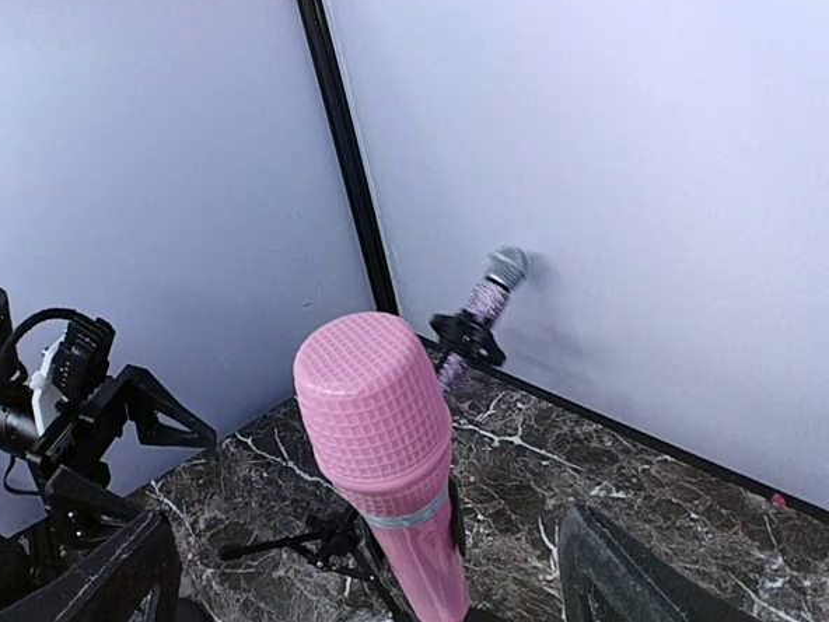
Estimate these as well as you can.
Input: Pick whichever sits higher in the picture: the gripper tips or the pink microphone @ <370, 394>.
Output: the pink microphone @ <370, 394>
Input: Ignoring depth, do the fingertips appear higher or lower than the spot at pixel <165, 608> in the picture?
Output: higher
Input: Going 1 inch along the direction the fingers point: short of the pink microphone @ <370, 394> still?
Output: yes
